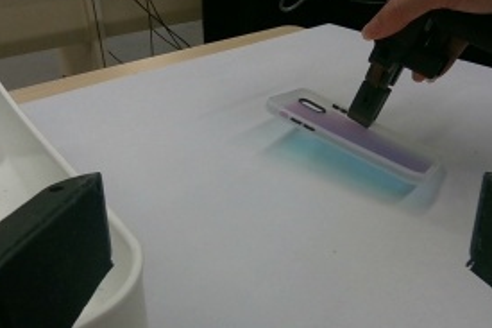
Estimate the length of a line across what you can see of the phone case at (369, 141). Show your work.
Real size ≈ 14.9 cm
Edges: (278, 95), (431, 172)
Size in the image = sqrt((431 - 278)^2 + (172 - 95)^2) = 171 px
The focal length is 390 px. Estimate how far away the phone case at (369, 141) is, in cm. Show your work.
Distance from the camera = focal length * real size / size in the image = 390 * 14.9 / 171 = 34.0 cm
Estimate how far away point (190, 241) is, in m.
0.257
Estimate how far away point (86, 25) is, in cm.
160.0
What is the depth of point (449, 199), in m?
0.309
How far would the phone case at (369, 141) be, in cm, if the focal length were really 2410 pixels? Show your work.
Distance from the camera = focal length * real size / size in the image = 2410 * 14.9 / 171 = 210.0 cm
